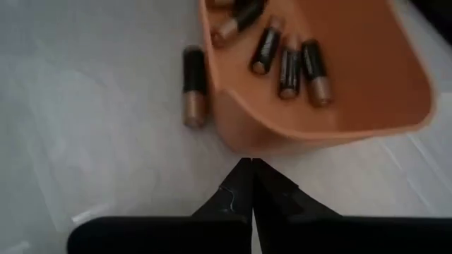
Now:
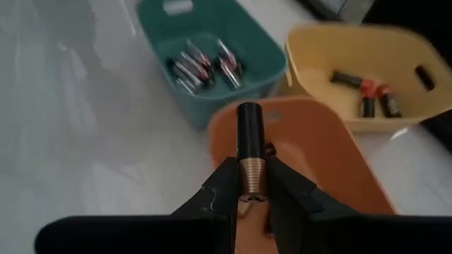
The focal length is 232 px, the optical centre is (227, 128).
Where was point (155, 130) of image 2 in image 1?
out of view
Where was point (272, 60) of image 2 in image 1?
out of view
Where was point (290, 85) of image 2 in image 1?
out of view
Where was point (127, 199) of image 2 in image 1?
[89, 31]
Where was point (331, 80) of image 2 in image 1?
out of view
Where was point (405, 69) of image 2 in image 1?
out of view
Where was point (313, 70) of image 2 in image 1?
out of view
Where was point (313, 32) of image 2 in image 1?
out of view
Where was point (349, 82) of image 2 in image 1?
out of view
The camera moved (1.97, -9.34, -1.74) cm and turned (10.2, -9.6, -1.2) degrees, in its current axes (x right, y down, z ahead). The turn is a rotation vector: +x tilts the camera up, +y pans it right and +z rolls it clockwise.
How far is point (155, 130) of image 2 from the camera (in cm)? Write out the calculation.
In image 1: out of view, so can't triangulate
Estimated depth ~ 22.2 cm
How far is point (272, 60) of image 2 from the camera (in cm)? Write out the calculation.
In image 1: out of view, so can't triangulate
Estimated depth ~ 21.8 cm
